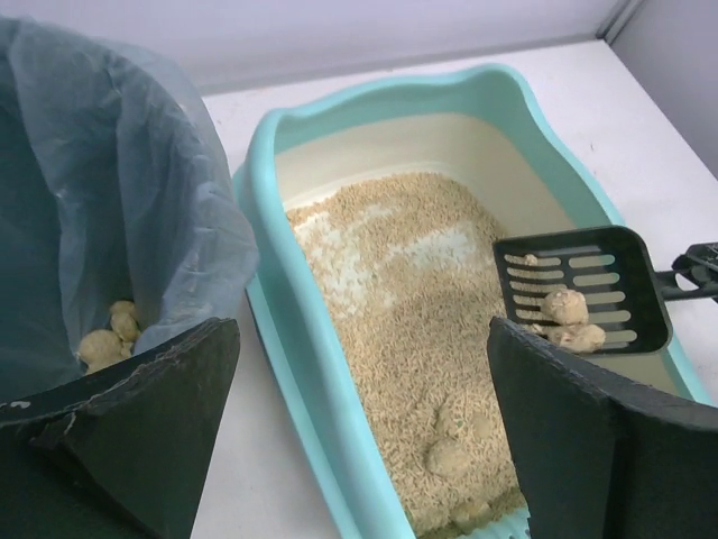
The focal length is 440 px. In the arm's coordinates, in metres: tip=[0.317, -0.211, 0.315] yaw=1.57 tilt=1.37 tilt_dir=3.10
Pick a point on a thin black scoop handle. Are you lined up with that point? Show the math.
Thin black scoop handle: pixel (697, 264)
Spot straight below the gripper: (317, 421)
Error right in the image ≈ 0.263 m
Error up in the image ≈ 0.101 m
Image right, in the arm's axes = (cos(yaw), sin(yaw)) = (cos(1.57), sin(1.57)) = (0.001, 1.000)
Image up, in the arm's axes = (-sin(yaw), cos(yaw)) = (-1.000, 0.001)
Move = error right · image right + error up · image up = 0.263 · (0.001, 1.000) + 0.101 · (-1.000, 0.001) = (-0.101, 0.263) m
Goal = tip + move = (0.317, -0.211) + (-0.101, 0.263) = (0.216, 0.052) m
Distance to move = √((-0.101)² + 0.263²) = 0.282 m
Lined up (within 0.02 m)? 0.282 ≥ 0.02, so no
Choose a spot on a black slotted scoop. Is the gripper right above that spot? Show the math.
Black slotted scoop: pixel (601, 263)
Spot straight below the gripper: (317, 421)
Error right in the image ≈ 0.212 m
Error up in the image ≈ 0.114 m
Image right, in the arm's axes = (cos(yaw), sin(yaw)) = (cos(1.57), sin(1.57)) = (0.001, 1.000)
Image up, in the arm's axes = (-sin(yaw), cos(yaw)) = (-1.000, 0.001)
Move = error right · image right + error up · image up = 0.212 · (0.001, 1.000) + 0.114 · (-1.000, 0.001) = (-0.114, 0.212) m
Goal = tip + move = (0.317, -0.211) + (-0.114, 0.212) = (0.203, 0.001) m
Distance to move = √((-0.114)² + 0.212²) = 0.241 m
Lined up (within 0.02 m)? 0.241 ≥ 0.02, so no
